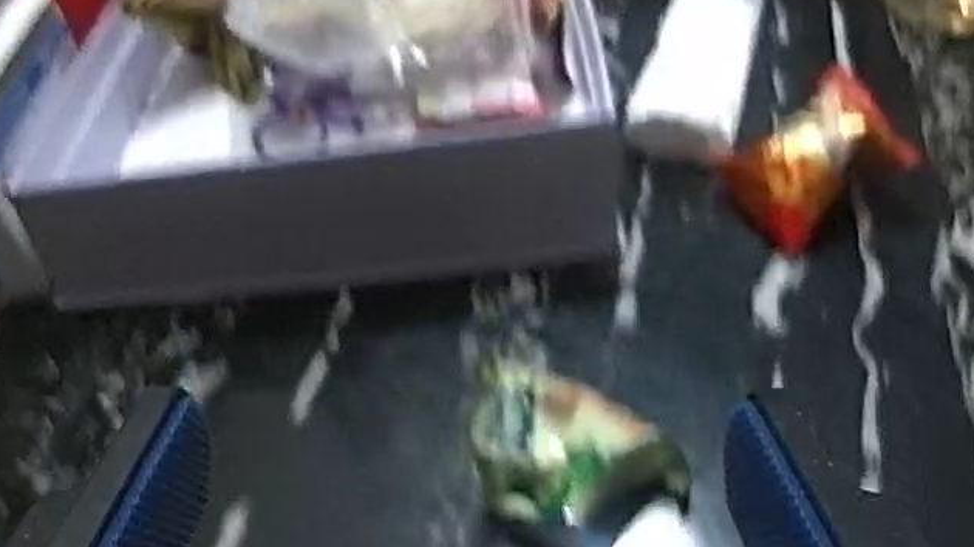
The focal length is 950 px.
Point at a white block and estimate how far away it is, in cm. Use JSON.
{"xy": [698, 59], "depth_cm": 39.6}
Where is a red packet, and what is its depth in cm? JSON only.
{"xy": [813, 159], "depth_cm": 32.0}
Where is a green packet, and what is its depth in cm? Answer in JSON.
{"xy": [574, 461], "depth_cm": 24.1}
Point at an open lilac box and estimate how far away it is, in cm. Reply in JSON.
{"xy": [334, 214], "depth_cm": 32.6}
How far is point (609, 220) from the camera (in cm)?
33.0
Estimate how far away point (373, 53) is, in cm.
39.5
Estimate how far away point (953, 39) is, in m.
0.422
